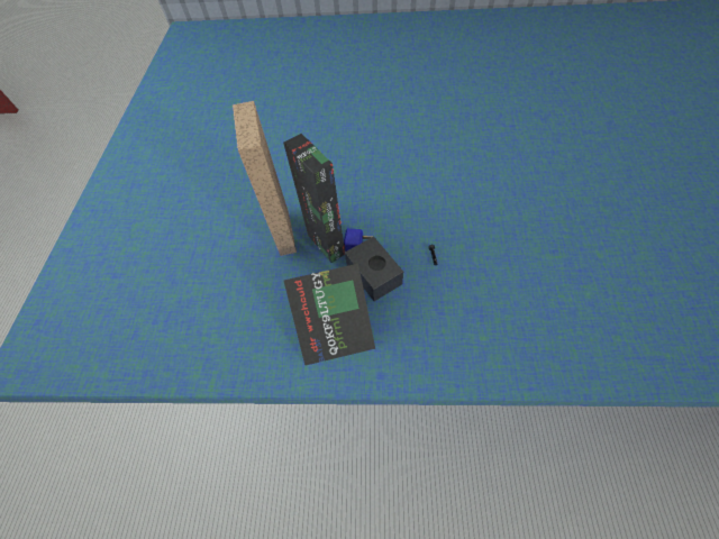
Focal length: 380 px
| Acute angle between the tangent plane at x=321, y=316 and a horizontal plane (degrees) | 44° |
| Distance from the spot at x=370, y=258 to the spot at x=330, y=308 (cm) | 9.5 cm |
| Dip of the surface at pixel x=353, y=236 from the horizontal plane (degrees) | 0° |
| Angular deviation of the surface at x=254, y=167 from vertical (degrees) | 0° |
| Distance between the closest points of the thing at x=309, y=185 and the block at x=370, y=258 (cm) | 1.7 cm |
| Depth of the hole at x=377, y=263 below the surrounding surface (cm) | 0.9 cm |
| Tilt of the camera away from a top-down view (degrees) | 32° |
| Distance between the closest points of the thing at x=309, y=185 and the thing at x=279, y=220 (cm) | 2.3 cm |
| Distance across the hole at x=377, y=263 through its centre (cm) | 2.5 cm |
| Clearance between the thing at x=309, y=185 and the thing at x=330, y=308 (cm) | 6.1 cm |
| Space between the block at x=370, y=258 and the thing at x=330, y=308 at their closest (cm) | 0.8 cm |
